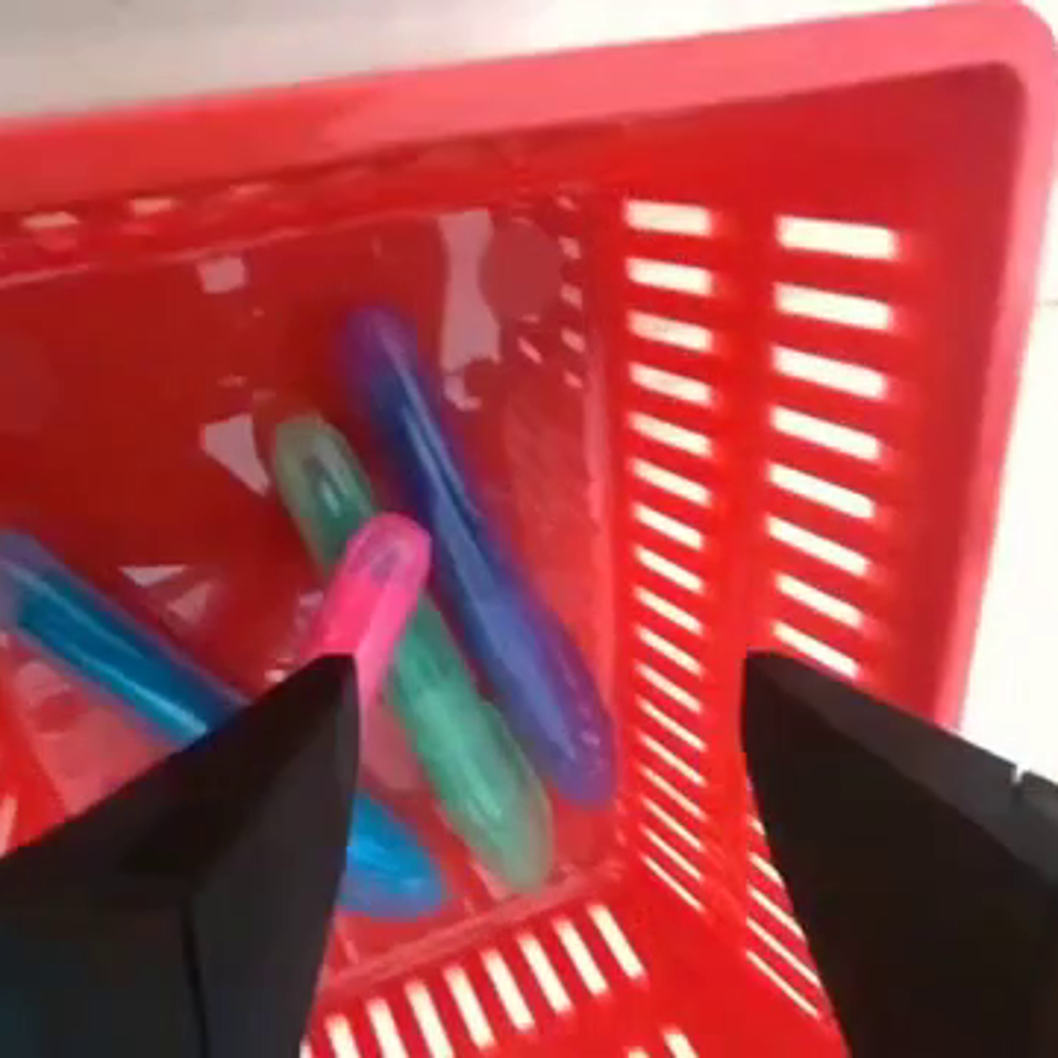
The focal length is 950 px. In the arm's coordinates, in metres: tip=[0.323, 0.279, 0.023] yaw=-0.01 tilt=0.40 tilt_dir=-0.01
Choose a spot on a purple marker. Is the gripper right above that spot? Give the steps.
Purple marker: at (465, 545)
Where the gripper would land: (477, 620)
Offset right in the picture ≈ -0.001 m
Offset up in the picture ≈ 0.011 m
Picture right, in the arm's axes = (cos(yaw), sin(yaw)) = (cos(-0.01), sin(-0.01)) = (1.000, -0.010)
Picture up, in the arm's axes = (-sin(yaw), cos(yaw)) = (0.010, 1.000)
Move = offset right · picture right + offset up · picture up = -0.001 · (1.000, -0.010) + 0.011 · (0.010, 1.000) = (-0.001, 0.011) m
New position = tip + move = (0.323, 0.279) + (-0.001, 0.011) = (0.322, 0.290) m
Length of the move = √((-0.001)² + 0.011²) = 0.011 m
Lined up (within 0.02 m)? 0.011 < 0.02, so yes
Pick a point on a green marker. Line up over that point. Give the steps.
Green marker: at (418, 692)
Where the gripper would land: (477, 620)
Offset right in the picture ≈ -0.010 m
Offset up in the picture ≈ -0.008 m
Picture right, in the arm's axes = (cos(yaw), sin(yaw)) = (cos(-0.01), sin(-0.01)) = (1.000, -0.010)
Picture up, in the arm's axes = (-sin(yaw), cos(yaw)) = (0.010, 1.000)
Move = offset right · picture right + offset up · picture up = -0.010 · (1.000, -0.010) + (-0.008) · (0.010, 1.000) = (-0.010, -0.008) m
New position = tip + move = (0.323, 0.279) + (-0.010, -0.008) = (0.313, 0.271) m
Length of the move = √((-0.010)² + (-0.008)²) = 0.013 m
Already lined up (within 0.02 m)? 0.013 < 0.02, so yes
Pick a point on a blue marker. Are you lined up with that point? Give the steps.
Blue marker: at (113, 692)
Where the gripper would land: (477, 620)
Offset right in the picture ≈ -0.048 m
Offset up in the picture ≈ -0.002 m
Picture right, in the arm's axes = (cos(yaw), sin(yaw)) = (cos(-0.01), sin(-0.01)) = (1.000, -0.010)
Picture up, in the arm's axes = (-sin(yaw), cos(yaw)) = (0.010, 1.000)
Move = offset right · picture right + offset up · picture up = -0.048 · (1.000, -0.010) + (-0.002) · (0.010, 1.000) = (-0.048, -0.002) m
New position = tip + move = (0.323, 0.279) + (-0.048, -0.002) = (0.275, 0.277) m
Length of the move = √((-0.048)² + (-0.002)²) = 0.048 m
Lined up (within 0.02 m)? 0.048 ≥ 0.02, so no
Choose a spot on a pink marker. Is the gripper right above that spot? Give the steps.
Pink marker: at (377, 589)
Where the gripper would land: (477, 620)
Offset right in the picture ≈ -0.016 m
Offset up in the picture ≈ 0.011 m
Picture right, in the arm's axes = (cos(yaw), sin(yaw)) = (cos(-0.01), sin(-0.01)) = (1.000, -0.010)
Picture up, in the arm's axes = (-sin(yaw), cos(yaw)) = (0.010, 1.000)
Move = offset right · picture right + offset up · picture up = -0.016 · (1.000, -0.010) + 0.011 · (0.010, 1.000) = (-0.016, 0.011) m
New position = tip + move = (0.323, 0.279) + (-0.016, 0.011) = (0.307, 0.290) m
Length of the move = √((-0.016)² + 0.011²) = 0.019 m
Lined up (within 0.02 m)? 0.019 < 0.02, so yes
